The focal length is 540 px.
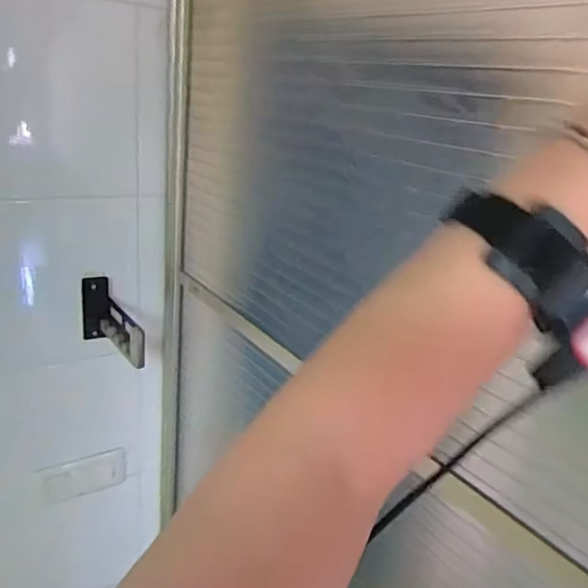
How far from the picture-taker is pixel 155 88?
0.73 meters

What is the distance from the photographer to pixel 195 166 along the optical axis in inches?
30.26

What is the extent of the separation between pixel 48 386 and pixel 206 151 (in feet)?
1.95

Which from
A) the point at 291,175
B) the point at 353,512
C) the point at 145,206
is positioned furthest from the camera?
the point at 145,206

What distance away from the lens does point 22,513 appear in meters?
0.92

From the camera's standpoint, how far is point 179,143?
29.69 inches

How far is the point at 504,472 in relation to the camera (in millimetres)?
389

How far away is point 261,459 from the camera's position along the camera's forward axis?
0.25m

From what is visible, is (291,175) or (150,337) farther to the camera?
(150,337)

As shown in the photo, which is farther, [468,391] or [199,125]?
[199,125]

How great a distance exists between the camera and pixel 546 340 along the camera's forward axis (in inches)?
10.12

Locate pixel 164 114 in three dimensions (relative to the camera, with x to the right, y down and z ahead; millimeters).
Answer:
(-177, -245, 748)

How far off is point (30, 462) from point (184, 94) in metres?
0.83

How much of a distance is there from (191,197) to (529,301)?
23.80 inches

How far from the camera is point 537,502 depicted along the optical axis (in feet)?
1.25

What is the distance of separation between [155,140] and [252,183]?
0.592 ft

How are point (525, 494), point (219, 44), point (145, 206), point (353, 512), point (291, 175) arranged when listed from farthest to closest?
1. point (145, 206)
2. point (219, 44)
3. point (291, 175)
4. point (525, 494)
5. point (353, 512)

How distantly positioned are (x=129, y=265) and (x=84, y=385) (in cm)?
37.5

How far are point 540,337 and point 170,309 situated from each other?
0.67 m

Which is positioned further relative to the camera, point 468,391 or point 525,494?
point 525,494

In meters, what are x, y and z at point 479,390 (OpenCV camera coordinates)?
(0.090, 0.047, 0.265)

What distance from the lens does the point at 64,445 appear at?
1.16m

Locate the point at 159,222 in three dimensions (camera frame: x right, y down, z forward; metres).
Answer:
(-0.198, -0.105, 0.799)
